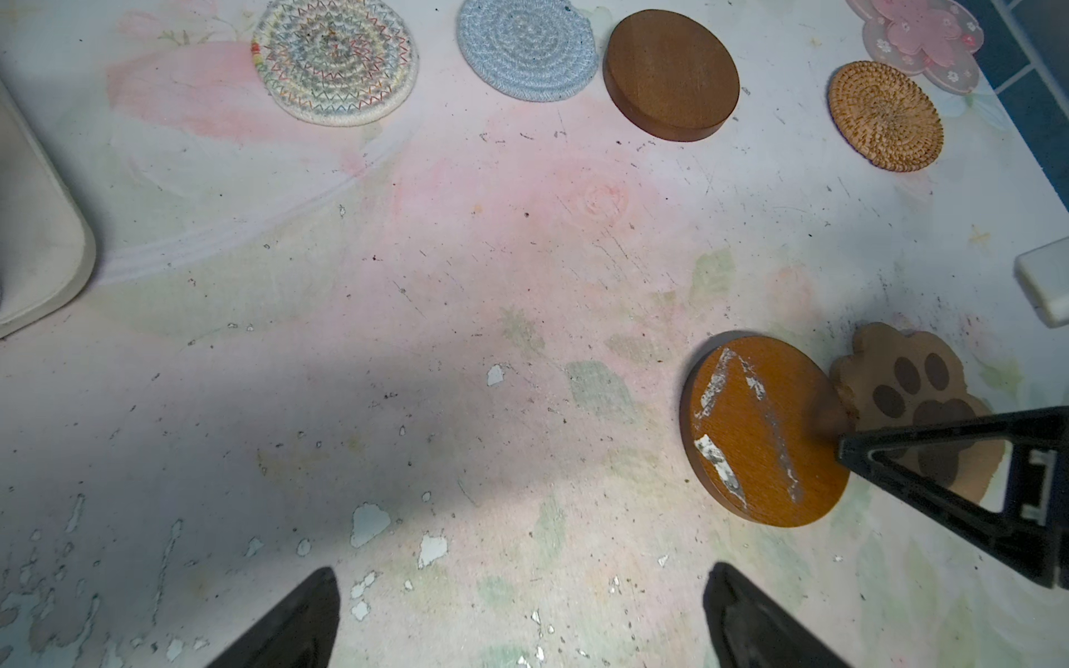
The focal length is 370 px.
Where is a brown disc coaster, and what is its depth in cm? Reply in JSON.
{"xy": [885, 114], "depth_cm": 32.2}
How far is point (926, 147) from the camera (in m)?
0.321
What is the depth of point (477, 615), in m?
0.191
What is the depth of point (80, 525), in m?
0.172
